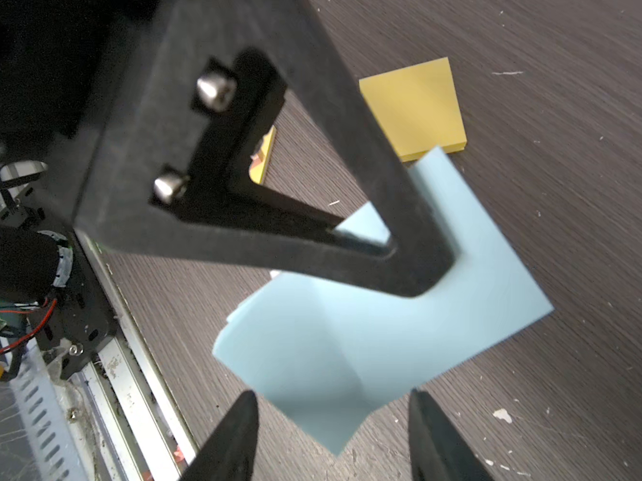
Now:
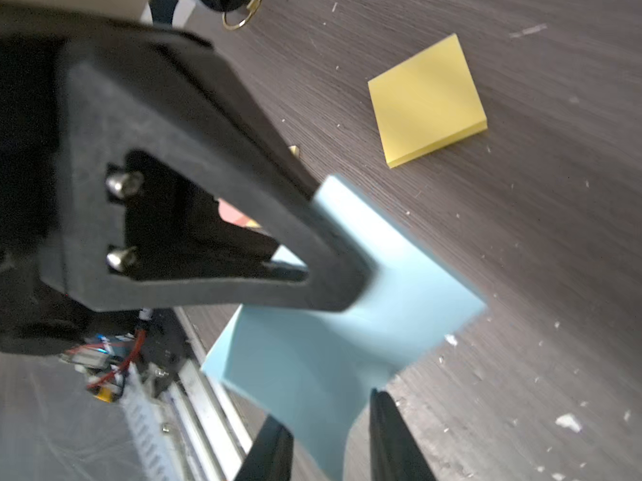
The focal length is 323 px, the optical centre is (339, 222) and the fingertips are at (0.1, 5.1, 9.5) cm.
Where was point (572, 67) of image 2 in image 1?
[538, 113]
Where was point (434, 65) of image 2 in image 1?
[425, 80]
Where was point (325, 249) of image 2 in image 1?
[422, 223]
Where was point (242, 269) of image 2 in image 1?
[306, 232]
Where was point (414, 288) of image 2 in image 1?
[489, 284]
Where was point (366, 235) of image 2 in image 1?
[458, 216]
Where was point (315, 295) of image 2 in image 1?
[392, 274]
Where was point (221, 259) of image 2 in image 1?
[276, 219]
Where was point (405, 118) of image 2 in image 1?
[399, 121]
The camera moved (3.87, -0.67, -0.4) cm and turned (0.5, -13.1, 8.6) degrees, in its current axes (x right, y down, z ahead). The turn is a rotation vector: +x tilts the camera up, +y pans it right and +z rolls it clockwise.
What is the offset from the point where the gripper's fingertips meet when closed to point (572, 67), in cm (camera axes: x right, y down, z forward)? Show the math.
Same point in image 1: (538, 113)
Lens distortion: small
Corrected for the turn = (538, 113) rotated by (-0.5, 13.1, -8.6) degrees = (634, 56)
Disparity in x = 634 - 572 = 62 px
Pixels from centre = 634 - 339 = 295 px
Depth = (focal length * move right - pixels from centre * move ahead) / disparity = (323 * 3.87 - 295 * (-0.4)) / 62 = (1250.01 - (-118)) / 62 = 1368.01 / 62 = 22.1 cm
Right of the camera: about 16.0 cm
Down from the camera: about -9.9 cm
Offset = (right, down, depth) - fingertips = (16.0, -9.9, 22.1) - (0.1, 5.1, 9.5) = (15.9, -15.0, 12.6) cm
Is that point where the fingertips would close? no
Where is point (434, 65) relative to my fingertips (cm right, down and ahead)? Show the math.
Same point in image 1: (425, 80)
Lens distortion: small
Corrected for the turn = (425, 80) rotated by (-0.5, 13.1, -8.6) degrees = (485, 53)
Disparity in x = 485 - 434 = 51 px
Pixels from centre = 485 - 339 = 146 px
Depth = (focal length * move right - pixels from centre * move ahead) / disparity = (323 * 3.87 - 146 * (-0.4)) / 51 = (1250.01 - (-58.4)) / 51 = 1308.41 / 51 = 25.7 cm
Right of the camera: about 7.6 cm
Down from the camera: about -11.7 cm
Offset = (right, down, depth) - fingertips = (7.6, -11.7, 25.7) - (0.1, 5.1, 9.5) = (7.5, -16.8, 16.2) cm
Is that point where the fingertips would close? no
